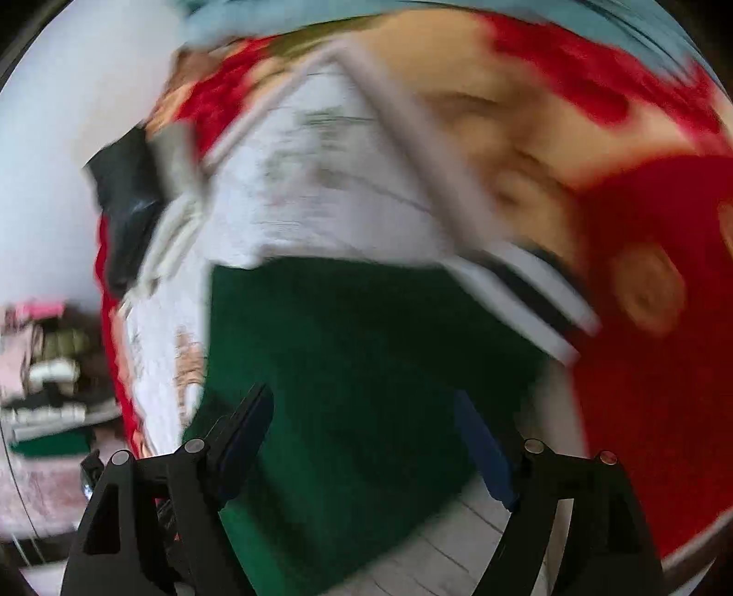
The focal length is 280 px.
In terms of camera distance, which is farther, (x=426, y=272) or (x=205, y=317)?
(x=205, y=317)

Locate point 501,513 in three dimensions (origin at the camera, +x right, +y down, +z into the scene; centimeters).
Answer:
(9.6, 15.0, 13.8)

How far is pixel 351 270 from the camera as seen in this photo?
20.4cm

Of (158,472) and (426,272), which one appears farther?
(426,272)

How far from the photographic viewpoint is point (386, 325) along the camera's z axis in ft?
0.61

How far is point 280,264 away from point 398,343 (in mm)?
126

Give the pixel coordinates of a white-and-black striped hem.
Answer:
[526,294]

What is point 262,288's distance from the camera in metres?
0.24

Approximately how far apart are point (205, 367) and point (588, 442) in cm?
37.2

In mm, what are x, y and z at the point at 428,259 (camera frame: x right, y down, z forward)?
(40, -25, 179)

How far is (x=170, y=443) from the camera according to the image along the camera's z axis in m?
0.38

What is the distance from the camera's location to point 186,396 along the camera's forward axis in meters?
0.32

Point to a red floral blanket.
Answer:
[642, 391]

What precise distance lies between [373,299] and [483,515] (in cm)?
18.0

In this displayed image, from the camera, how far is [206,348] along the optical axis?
289 millimetres

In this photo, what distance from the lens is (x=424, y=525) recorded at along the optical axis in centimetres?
16.3

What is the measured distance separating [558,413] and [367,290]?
0.496ft

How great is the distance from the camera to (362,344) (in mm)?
192

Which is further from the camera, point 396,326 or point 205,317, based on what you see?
point 205,317
